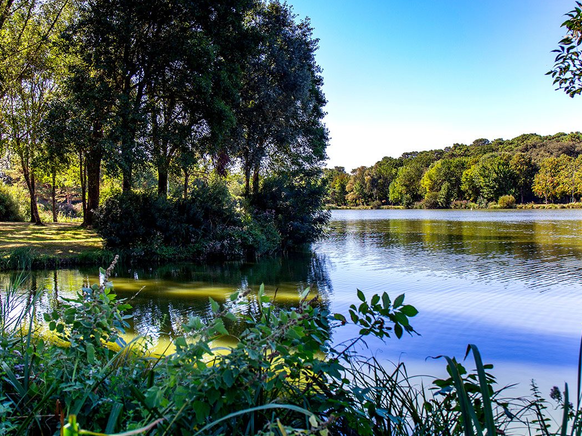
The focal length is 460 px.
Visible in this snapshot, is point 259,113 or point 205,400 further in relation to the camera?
point 259,113

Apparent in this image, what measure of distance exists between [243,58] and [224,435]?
16.0 metres

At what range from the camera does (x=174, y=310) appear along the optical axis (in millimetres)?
8410

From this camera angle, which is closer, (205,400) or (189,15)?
(205,400)

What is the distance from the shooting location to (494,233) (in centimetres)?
2480

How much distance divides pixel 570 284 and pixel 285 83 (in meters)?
13.3

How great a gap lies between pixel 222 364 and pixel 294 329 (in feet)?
0.86

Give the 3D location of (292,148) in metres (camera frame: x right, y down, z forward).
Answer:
(0.08, -3.50, 22.77)

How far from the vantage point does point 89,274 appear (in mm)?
12038

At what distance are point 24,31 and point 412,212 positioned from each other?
50.4 meters

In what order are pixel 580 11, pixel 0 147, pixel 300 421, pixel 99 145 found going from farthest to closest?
pixel 0 147, pixel 99 145, pixel 580 11, pixel 300 421

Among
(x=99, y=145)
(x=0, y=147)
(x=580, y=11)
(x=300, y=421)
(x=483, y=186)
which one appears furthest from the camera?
(x=483, y=186)

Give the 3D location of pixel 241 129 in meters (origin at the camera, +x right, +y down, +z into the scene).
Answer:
(-2.00, -3.56, 18.10)

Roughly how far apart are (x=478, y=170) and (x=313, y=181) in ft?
197

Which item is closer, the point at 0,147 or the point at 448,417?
the point at 448,417

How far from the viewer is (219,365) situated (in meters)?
1.46

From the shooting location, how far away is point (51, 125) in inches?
536

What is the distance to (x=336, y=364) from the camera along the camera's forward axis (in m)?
1.79

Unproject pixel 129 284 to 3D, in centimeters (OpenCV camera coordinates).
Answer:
(-390, 159, 1098)

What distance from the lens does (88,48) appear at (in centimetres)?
1468

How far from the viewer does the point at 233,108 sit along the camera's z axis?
17074 mm

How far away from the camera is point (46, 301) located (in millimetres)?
8309

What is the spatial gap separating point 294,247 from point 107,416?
18794mm
